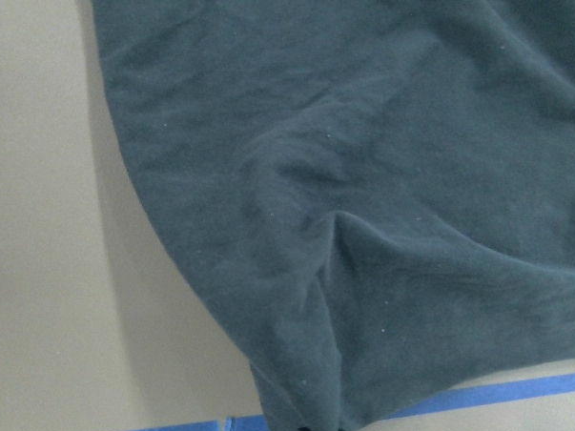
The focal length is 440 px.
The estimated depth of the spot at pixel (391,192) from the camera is 22.1cm.
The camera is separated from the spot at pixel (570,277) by 22.7cm.
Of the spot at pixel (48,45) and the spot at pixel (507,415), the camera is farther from the spot at pixel (507,415).
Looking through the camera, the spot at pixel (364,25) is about 23.3cm away.
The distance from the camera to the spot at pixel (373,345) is 20.3cm.
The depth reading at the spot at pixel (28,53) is 19.2cm.
